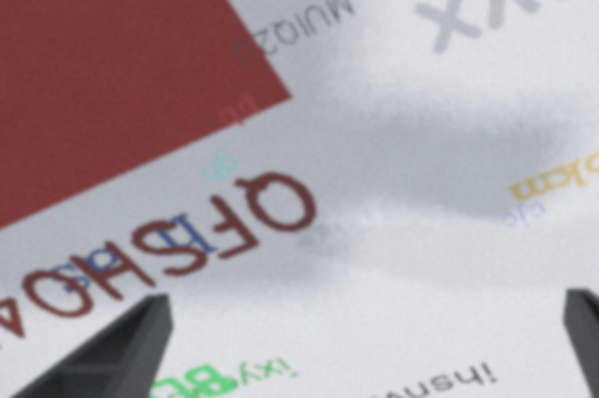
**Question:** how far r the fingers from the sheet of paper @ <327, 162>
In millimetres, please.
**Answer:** 29 mm

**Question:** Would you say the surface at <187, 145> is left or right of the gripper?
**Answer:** left

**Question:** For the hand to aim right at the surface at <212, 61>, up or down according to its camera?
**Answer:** up

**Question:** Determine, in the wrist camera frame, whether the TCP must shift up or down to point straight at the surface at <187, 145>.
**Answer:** up

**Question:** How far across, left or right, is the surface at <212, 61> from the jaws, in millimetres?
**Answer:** 24 mm to the left

